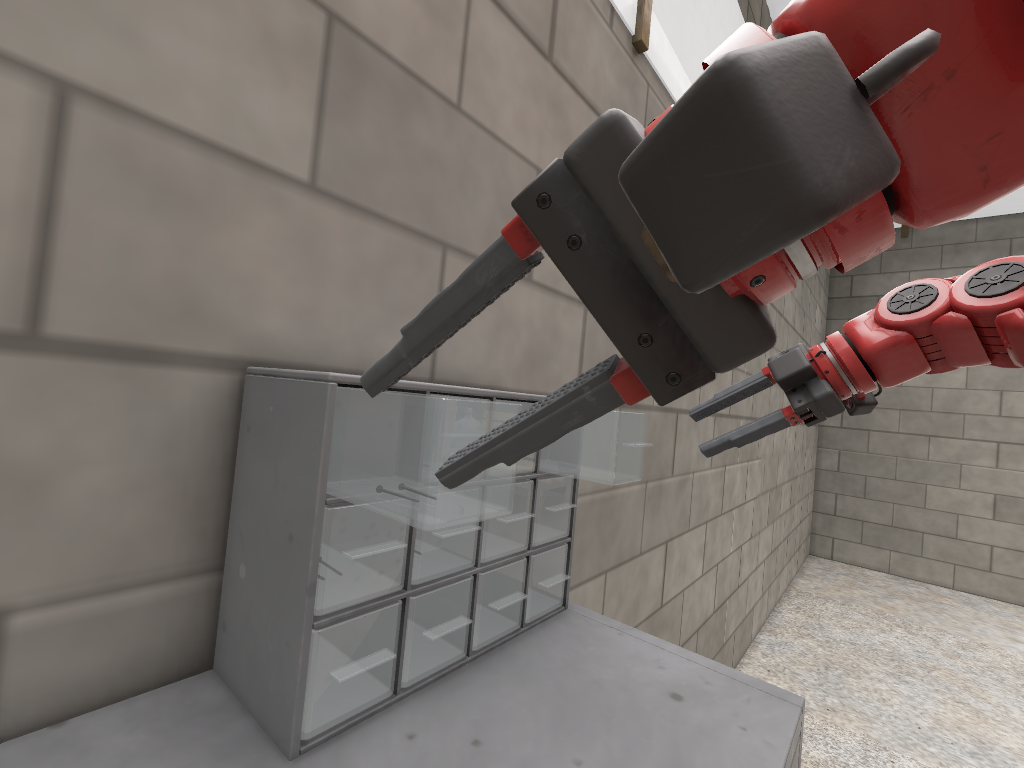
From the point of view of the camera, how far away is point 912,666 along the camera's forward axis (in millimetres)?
2409

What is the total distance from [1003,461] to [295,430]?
5117 millimetres

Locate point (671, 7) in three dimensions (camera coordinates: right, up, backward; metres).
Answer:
(0.419, 0.988, -1.220)

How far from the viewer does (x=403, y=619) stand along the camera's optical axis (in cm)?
43.8

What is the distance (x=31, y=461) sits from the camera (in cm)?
35.5

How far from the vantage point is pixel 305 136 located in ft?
1.652

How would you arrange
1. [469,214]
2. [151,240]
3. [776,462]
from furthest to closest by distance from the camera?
[776,462]
[469,214]
[151,240]

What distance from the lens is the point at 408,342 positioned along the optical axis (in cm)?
19.0

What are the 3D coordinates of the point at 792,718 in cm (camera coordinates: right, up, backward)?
(28.1, -33.5, -46.5)

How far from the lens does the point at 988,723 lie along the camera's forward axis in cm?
198.2

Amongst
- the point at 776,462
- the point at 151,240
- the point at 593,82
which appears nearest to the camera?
the point at 151,240

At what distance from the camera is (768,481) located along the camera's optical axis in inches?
103.03

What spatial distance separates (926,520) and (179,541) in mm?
5127

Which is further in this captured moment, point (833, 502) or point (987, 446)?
point (833, 502)

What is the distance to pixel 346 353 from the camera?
0.555 metres

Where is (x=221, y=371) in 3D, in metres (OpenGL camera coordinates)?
(-0.283, 0.012, -0.453)

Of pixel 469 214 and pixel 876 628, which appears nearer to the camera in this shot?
pixel 469 214

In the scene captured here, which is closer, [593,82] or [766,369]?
[766,369]

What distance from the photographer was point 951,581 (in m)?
3.704

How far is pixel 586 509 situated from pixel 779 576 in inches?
110.19

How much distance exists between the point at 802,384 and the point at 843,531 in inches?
185.78

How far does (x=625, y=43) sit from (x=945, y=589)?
187.94 inches

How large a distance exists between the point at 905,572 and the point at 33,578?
5.269 meters
